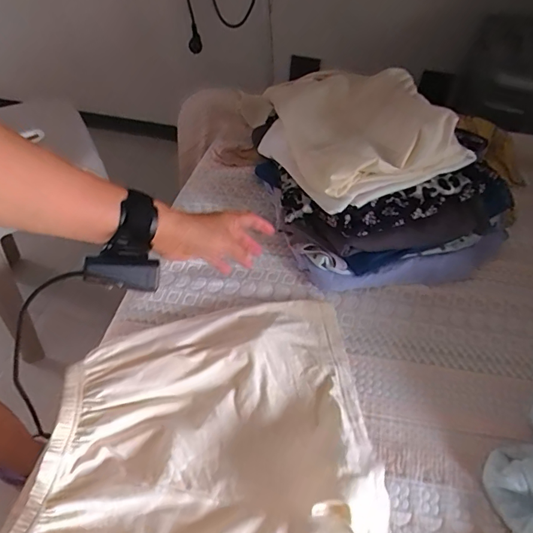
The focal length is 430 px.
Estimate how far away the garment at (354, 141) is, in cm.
66.6
